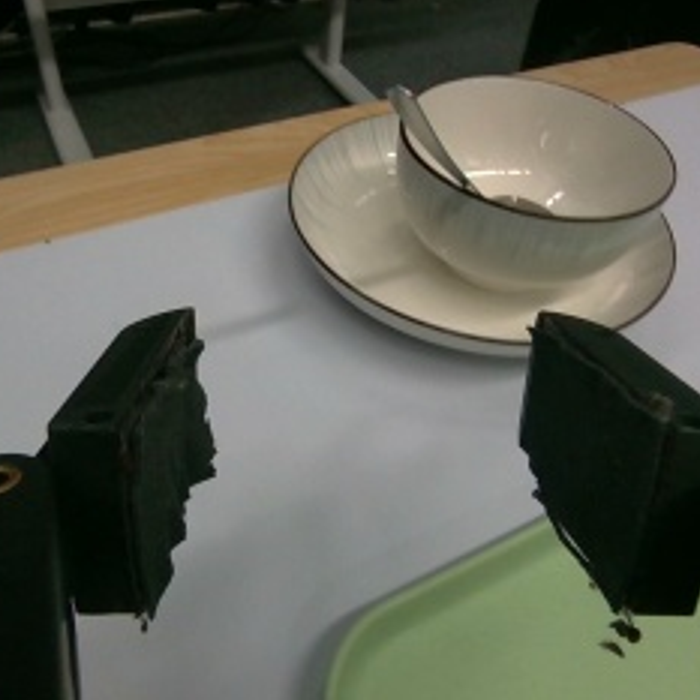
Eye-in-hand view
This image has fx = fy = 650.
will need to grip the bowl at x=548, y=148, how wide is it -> ~10.9 cm
